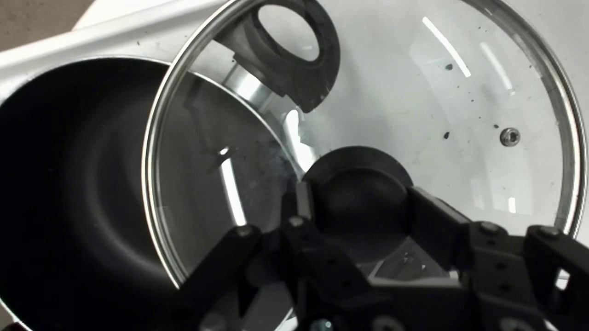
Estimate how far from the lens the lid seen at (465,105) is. I'd estimate 33.1 centimeters.
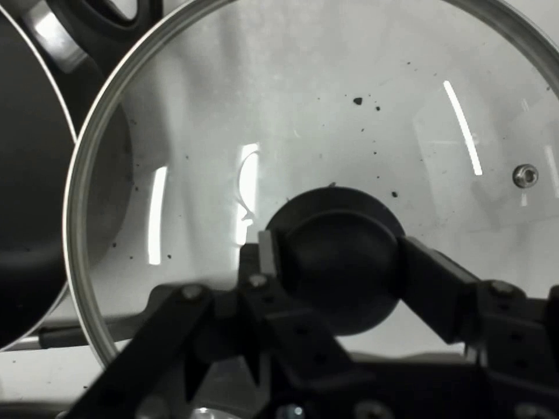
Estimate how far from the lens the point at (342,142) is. I'd estimate 32.6 centimeters.
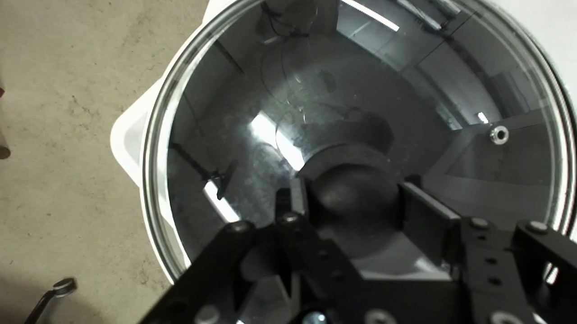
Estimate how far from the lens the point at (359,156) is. I'd estimate 17.3 centimeters.
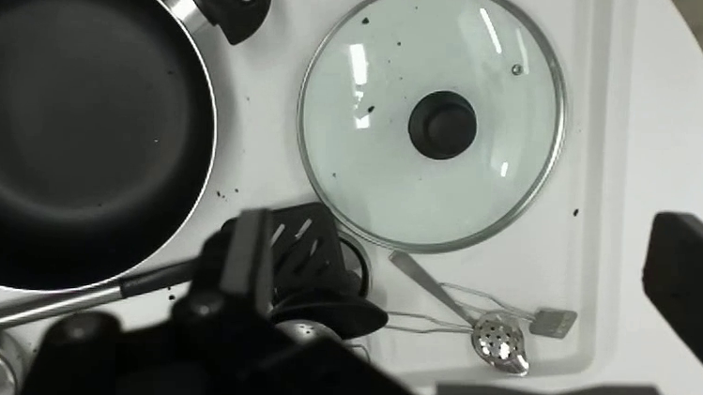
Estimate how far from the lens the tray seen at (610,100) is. I'd estimate 65.4 centimeters.
